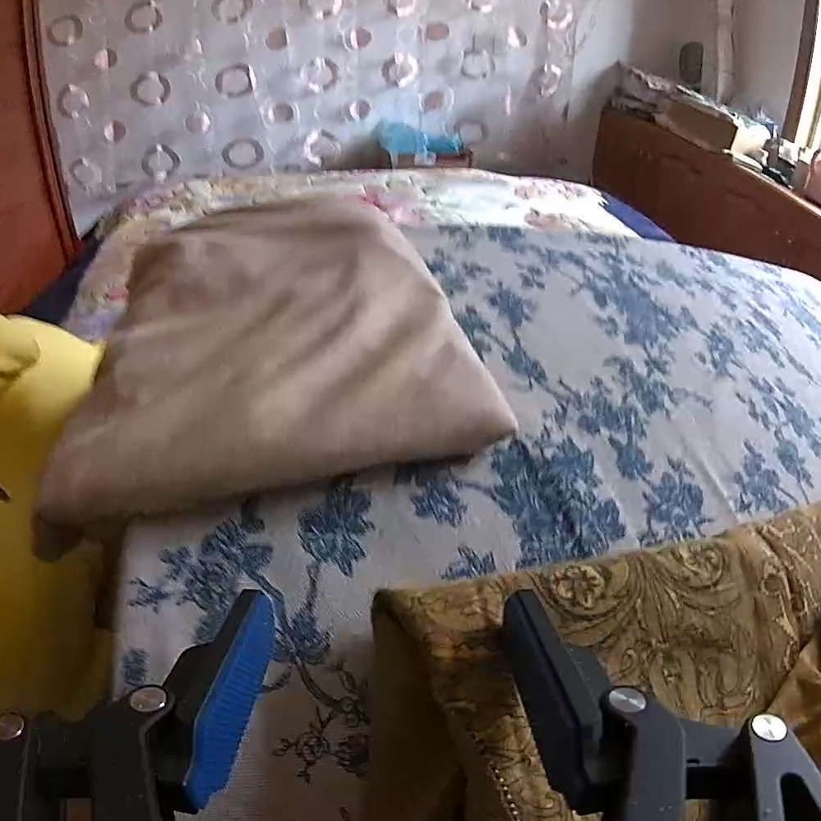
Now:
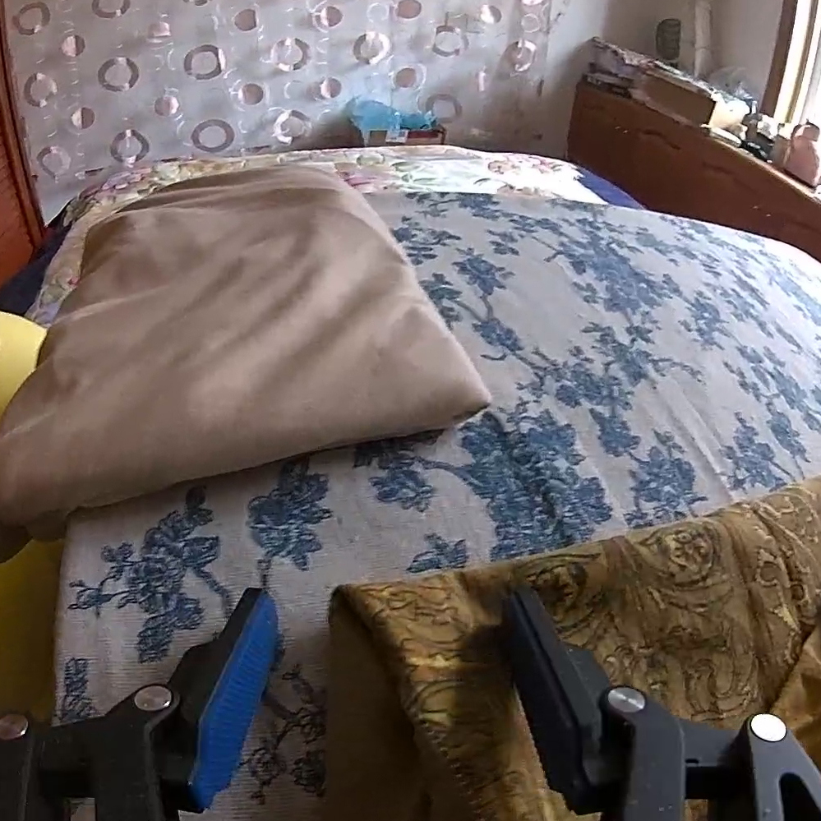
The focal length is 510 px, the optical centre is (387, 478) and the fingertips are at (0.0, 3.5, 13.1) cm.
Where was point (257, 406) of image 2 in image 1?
[309, 427]
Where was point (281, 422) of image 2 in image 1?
[330, 443]
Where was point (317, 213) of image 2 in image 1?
[359, 247]
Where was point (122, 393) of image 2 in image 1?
[181, 409]
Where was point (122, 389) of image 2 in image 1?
[181, 405]
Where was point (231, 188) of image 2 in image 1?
[273, 218]
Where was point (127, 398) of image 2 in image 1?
[187, 415]
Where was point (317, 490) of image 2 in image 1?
[361, 504]
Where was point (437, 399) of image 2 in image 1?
[470, 426]
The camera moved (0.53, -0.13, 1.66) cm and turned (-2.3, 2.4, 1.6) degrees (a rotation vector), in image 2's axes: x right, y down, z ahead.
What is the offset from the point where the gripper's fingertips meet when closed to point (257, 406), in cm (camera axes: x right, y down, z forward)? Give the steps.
Match in image 1: (309, 427)
Lens distortion: too large to triangulate
Depth by eye ~ 14.1 cm
Right of the camera ~ -3.7 cm
Down from the camera ~ -2.1 cm
Offset = (right, down, depth) - fingertips = (-3.7, -2.1, 14.1) - (0.0, 3.5, 13.1) = (-3.7, -5.6, 1.0) cm
Would closing now pinch that exact spot? no
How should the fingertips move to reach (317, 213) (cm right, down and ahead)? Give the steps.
Match in image 1: (359, 247)
Lens distortion: too large to triangulate
Depth by eye ~ 19.7 cm
Right of the camera ~ -3.0 cm
Down from the camera ~ -11.5 cm
Offset = (right, down, depth) - fingertips = (-3.0, -11.5, 19.7) - (0.0, 3.5, 13.1) = (-3.0, -15.0, 6.6) cm
Would closing now pinch that exact spot? no
